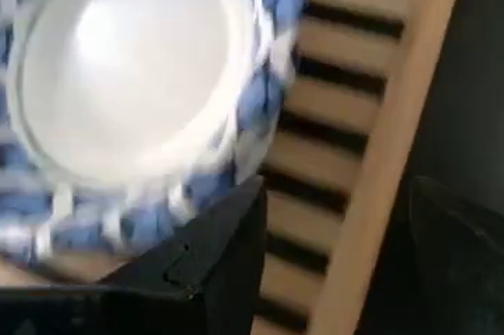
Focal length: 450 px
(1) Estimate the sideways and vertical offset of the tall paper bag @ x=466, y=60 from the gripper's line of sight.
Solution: No tall paper bag in view, so I can't say.
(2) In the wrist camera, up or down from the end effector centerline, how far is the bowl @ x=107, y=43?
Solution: Offset is 0.017 metres up.
